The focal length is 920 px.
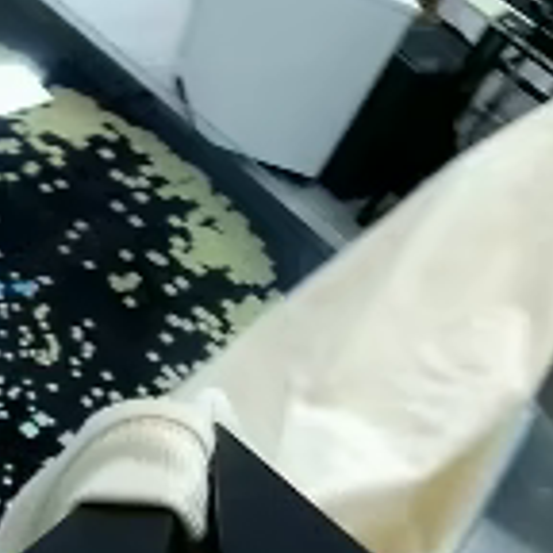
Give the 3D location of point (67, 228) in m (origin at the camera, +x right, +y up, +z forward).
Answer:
(-0.232, 0.054, 1.013)

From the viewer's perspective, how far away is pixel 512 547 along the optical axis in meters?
1.024

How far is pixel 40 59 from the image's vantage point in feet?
4.044

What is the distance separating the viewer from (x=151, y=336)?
96.2cm

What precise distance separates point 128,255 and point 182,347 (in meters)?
0.136

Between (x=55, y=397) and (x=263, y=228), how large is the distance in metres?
0.462

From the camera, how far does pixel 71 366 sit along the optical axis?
870mm

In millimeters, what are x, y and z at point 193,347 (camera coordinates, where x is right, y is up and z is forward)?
(-88, -76, 984)

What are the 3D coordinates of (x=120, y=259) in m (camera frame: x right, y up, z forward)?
(-0.174, 0.020, 1.024)

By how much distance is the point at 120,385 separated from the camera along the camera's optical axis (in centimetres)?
88.8

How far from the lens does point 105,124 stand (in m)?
1.202

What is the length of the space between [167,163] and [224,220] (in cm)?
11.2

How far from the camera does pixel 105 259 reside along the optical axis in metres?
1.011

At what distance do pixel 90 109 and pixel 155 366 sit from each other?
0.434 m

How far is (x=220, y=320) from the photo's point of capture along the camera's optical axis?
1.041 m

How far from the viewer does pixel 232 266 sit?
1125 mm

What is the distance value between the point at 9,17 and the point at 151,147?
0.285 metres

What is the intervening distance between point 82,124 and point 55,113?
3.7 centimetres
